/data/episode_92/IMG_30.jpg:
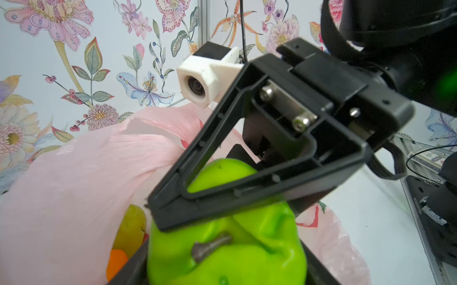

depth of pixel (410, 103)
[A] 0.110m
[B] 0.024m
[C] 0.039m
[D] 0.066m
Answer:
[D]
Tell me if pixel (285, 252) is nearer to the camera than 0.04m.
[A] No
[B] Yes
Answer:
[A]
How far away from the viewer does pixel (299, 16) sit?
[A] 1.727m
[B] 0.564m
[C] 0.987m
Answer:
[B]
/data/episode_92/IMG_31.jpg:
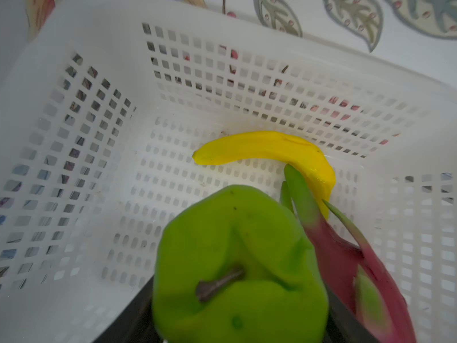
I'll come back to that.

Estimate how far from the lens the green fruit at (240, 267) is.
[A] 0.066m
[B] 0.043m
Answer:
[A]
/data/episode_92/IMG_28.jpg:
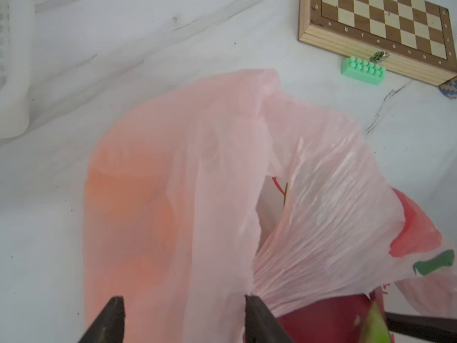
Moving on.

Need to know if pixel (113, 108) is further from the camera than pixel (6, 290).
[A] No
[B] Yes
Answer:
[B]
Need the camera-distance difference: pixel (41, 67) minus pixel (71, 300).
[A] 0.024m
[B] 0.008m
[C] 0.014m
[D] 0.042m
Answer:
[D]
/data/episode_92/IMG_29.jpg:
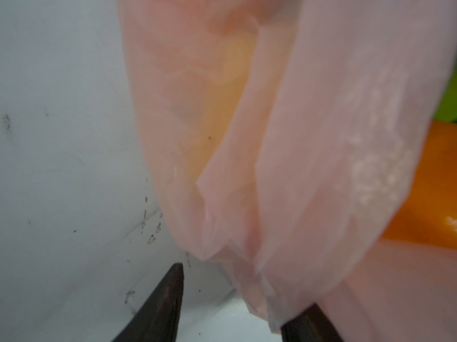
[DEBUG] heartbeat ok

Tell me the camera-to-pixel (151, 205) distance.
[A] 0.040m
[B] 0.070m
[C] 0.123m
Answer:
[C]
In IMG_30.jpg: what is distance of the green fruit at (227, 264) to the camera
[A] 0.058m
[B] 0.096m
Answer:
[A]
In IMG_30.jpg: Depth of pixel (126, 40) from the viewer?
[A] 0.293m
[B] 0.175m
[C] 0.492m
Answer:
[C]
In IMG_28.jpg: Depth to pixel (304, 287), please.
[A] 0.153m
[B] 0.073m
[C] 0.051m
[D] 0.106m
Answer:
[A]
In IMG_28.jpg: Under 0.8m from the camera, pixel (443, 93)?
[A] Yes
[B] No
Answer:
[A]
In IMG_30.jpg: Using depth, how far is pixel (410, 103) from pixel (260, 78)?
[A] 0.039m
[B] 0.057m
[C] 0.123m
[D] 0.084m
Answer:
[B]
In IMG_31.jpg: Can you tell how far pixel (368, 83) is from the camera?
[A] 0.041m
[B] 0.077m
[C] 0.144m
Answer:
[C]
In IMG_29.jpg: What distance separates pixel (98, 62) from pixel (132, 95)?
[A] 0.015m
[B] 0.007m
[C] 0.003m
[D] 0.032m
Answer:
[D]
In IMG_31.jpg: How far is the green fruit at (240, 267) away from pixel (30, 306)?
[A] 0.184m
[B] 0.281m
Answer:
[A]
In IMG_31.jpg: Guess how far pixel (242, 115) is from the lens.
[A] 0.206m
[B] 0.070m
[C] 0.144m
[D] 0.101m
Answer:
[A]
